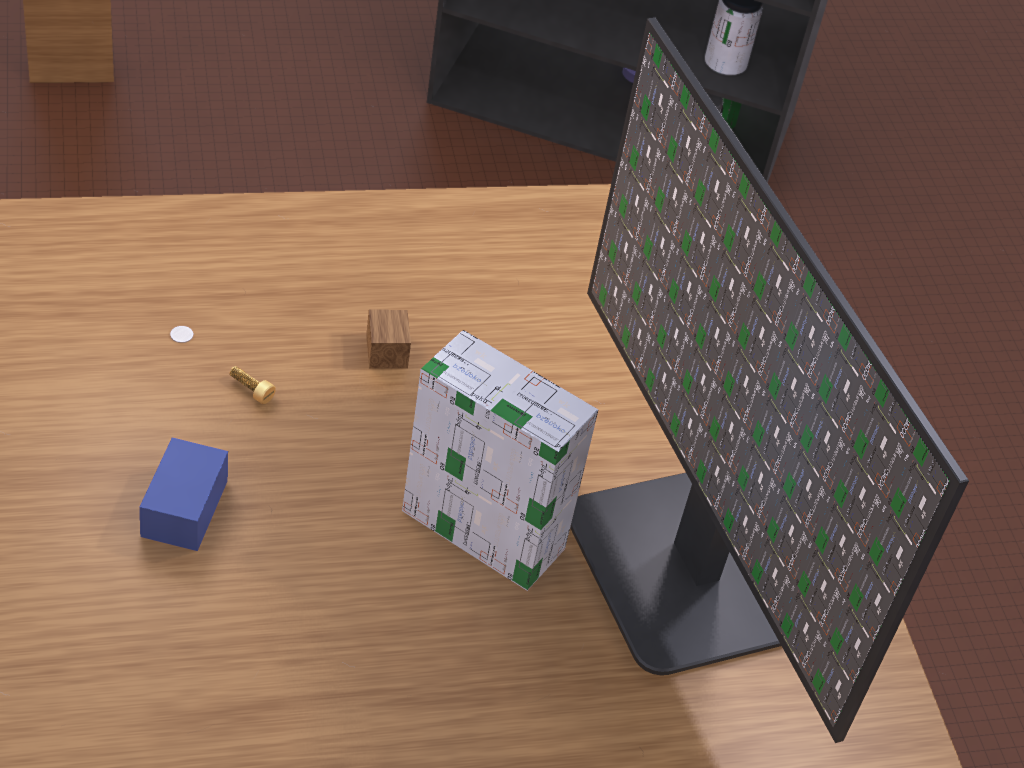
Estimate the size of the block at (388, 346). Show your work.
Physical size ≈ 6.1 cm
Opposite edges: (388, 310), (388, 367)
Size in the image = 367 - 310 = 57 px
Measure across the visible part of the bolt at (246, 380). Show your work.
Physical size ≈ 5.3 cm
Opposite edges: (231, 370), (272, 397)
Size in the image = sqrt((272 - 231)^2 + (397 - 370)^2) = 49 px
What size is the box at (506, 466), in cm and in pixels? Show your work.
Physical size ≈ 17.6 cm
Opposite edges: (415, 412), (574, 506)
Size in the image = sqrt((574 - 415)^2 + (506 - 412)^2) = 185 px
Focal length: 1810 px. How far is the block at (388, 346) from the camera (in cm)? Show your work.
Distance from the camera = focal length * physical size / size in the image = 1810 * 6.1 / 57 = 193.7 cm
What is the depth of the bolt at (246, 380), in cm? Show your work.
Distance from the camera = focal length * physical size / size in the image = 1810 * 5.3 / 49 = 195.8 cm
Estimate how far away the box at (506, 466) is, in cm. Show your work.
Distance from the camera = focal length * physical size / size in the image = 1810 * 17.6 / 185 = 172.2 cm
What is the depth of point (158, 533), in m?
1.72
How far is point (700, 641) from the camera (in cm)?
171.3
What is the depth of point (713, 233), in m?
1.57
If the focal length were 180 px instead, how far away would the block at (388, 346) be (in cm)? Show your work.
Distance from the camera = focal length * physical size / size in the image = 180 * 6.1 / 57 = 19.3 cm
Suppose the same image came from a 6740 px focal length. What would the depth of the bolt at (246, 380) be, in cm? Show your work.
Distance from the camera = focal length * physical size / size in the image = 6740 * 5.3 / 49 = 729.0 cm
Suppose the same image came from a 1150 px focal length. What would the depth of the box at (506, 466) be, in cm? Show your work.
Distance from the camera = focal length * physical size / size in the image = 1150 * 17.6 / 185 = 109.4 cm
